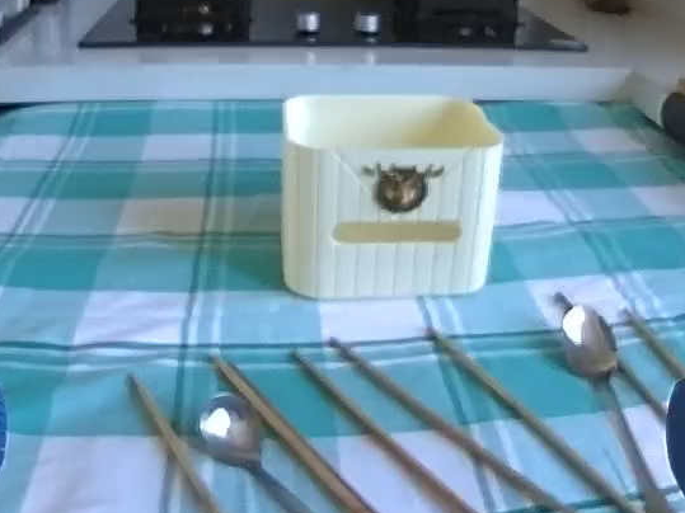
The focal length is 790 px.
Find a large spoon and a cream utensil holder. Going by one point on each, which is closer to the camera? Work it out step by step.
Large spoon: at (230, 436), depth ≈ 42.3 cm
Cream utensil holder: at (393, 184), depth ≈ 55.9 cm
Depths: 42.3 < 55.9
Closer: large spoon
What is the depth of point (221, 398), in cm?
44.3
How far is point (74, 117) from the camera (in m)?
0.942
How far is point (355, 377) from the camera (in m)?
0.504
